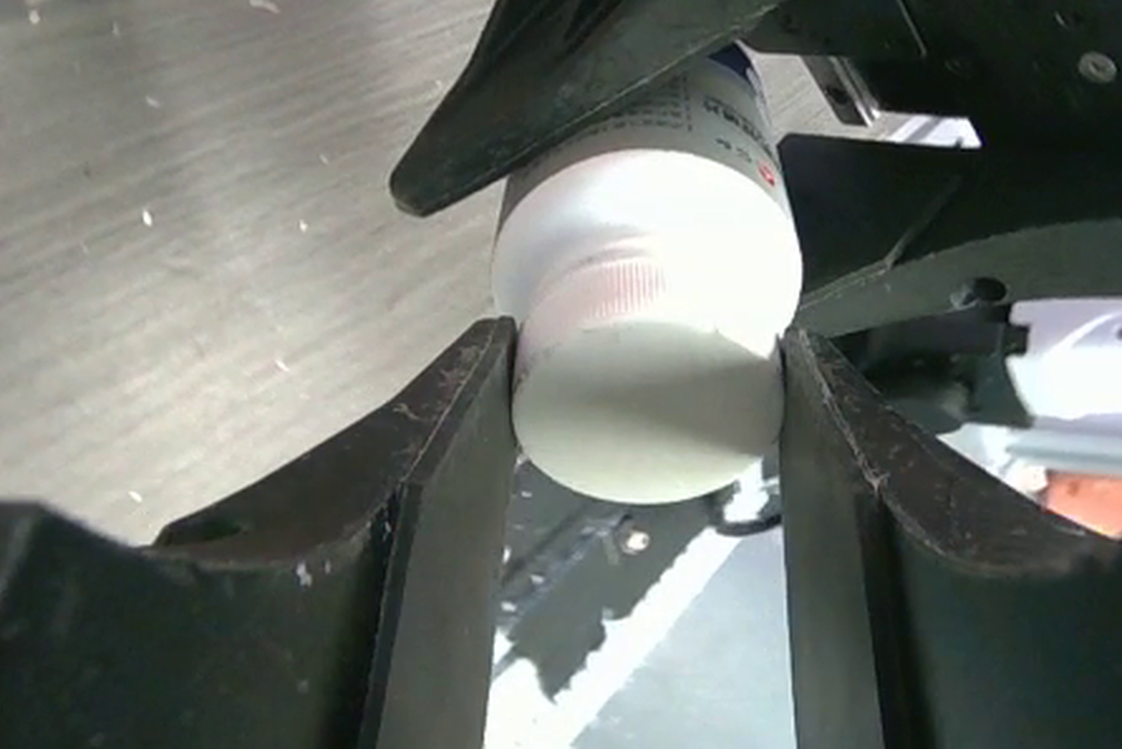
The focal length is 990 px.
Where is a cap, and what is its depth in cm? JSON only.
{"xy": [644, 402], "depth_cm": 13.4}
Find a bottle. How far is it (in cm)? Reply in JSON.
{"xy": [644, 263], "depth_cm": 13.6}
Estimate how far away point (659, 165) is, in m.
0.147
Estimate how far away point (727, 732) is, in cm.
48.6
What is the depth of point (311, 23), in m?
0.320
